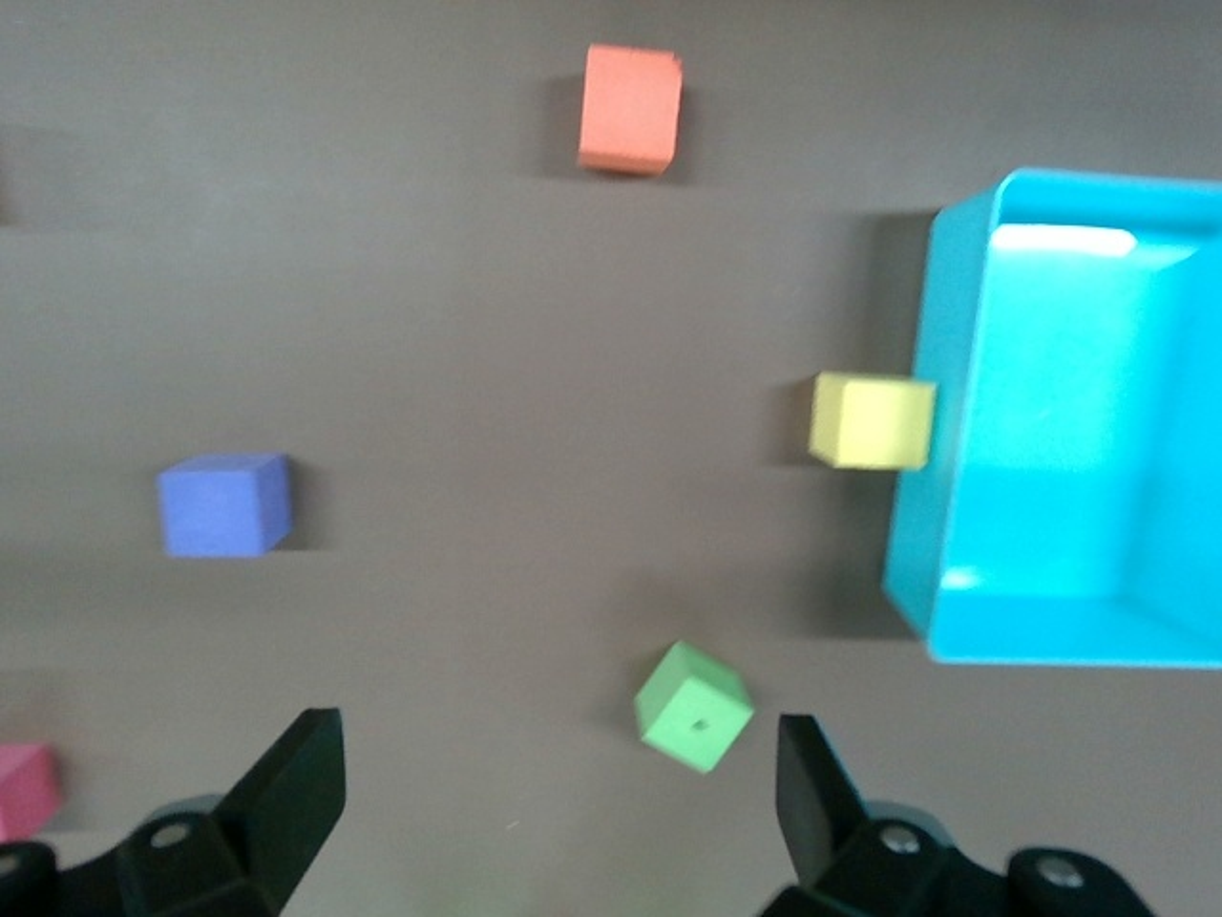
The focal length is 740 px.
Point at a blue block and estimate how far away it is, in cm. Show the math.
Position in the image: (226, 507)
Edge pixels: (222, 456), (227, 557)
Span in pixels = sqrt((227 - 222)**2 + (557 - 456)**2) = 101 px
Real span ~ 7.1 cm
Distance from the camera = focal length * real span / span in pixels = 740 * 7.1 / 101 = 52.0 cm
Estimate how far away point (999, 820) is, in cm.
66.0
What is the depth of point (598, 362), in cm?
55.1
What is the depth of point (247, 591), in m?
0.570
